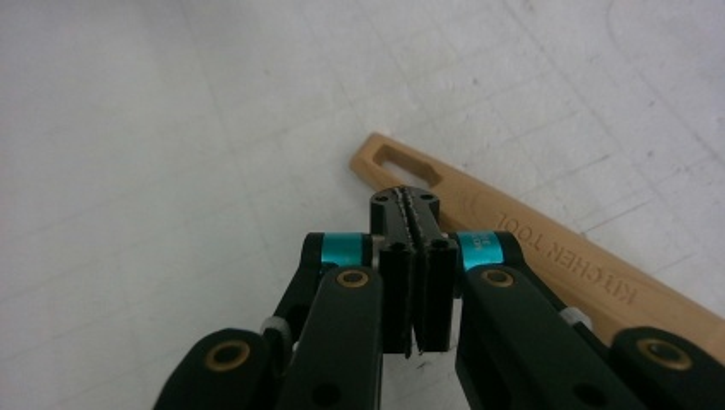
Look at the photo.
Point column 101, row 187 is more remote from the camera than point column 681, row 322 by four centimetres.
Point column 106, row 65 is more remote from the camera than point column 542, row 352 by eleven centimetres.
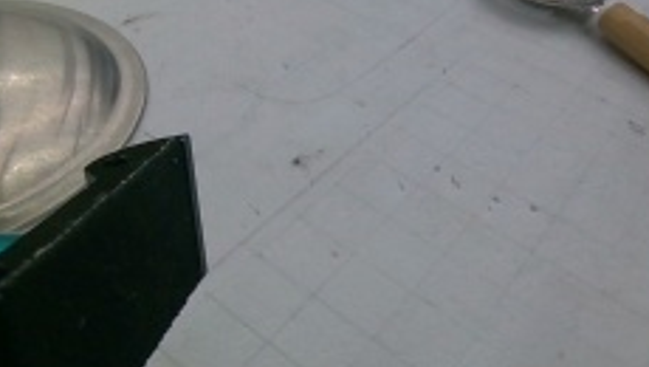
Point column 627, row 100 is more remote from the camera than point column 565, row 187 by four centimetres.
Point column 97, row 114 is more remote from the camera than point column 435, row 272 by five centimetres.
